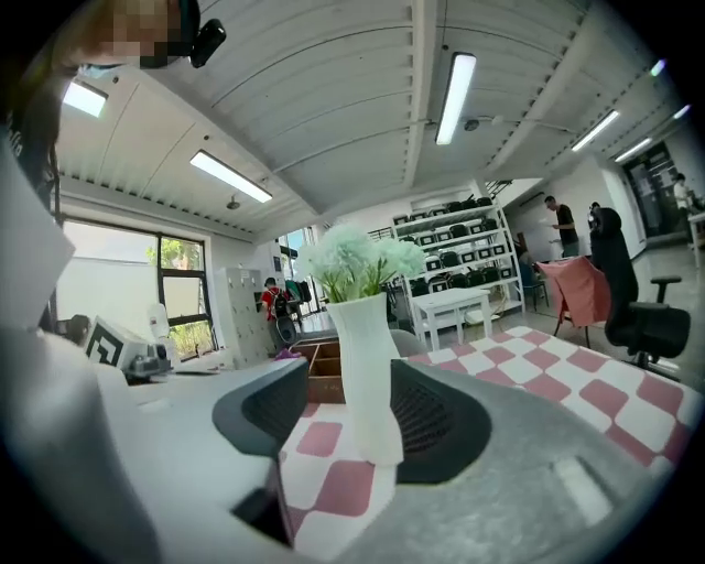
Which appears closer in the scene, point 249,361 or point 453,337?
point 453,337

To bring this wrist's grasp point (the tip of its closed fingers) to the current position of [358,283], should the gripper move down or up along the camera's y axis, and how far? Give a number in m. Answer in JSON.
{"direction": "up", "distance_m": 0.047}

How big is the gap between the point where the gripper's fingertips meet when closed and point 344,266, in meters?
0.101

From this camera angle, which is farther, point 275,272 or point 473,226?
point 275,272

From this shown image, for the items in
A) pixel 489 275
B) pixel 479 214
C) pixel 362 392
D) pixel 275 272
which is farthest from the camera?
pixel 275 272

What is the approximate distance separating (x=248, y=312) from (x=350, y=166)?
314.7 centimetres

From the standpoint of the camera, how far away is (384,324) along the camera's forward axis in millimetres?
190

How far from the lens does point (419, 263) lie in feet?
0.552

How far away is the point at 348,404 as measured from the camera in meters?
0.192

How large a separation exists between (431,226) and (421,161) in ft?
3.856

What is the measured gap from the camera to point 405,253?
0.556ft

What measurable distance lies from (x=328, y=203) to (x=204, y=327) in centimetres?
358.7

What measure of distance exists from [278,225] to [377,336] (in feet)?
13.328

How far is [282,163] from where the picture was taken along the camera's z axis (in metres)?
1.967

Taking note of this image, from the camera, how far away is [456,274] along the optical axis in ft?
7.916

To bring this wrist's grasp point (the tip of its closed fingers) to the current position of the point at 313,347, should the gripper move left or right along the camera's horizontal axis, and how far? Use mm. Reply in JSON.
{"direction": "left", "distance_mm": 94}

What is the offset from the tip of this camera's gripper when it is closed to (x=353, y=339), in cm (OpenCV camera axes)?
(1.3, 1.8, 7.8)

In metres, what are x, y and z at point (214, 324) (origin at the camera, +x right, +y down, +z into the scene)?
(-2.573, 0.895, 2.636)

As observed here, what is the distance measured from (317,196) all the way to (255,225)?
1685 mm

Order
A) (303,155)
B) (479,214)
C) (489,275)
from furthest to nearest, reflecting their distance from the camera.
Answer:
(479,214) → (489,275) → (303,155)

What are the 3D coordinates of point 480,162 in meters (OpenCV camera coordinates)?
(2.665, -2.320, 2.395)

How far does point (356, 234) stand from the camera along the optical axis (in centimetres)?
16.8

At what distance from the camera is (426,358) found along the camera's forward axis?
0.436 metres

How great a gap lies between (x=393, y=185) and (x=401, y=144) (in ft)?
3.473

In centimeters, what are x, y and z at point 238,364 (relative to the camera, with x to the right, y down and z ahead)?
(-193.5, 152.6, 243.9)

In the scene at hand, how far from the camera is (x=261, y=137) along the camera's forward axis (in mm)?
1437
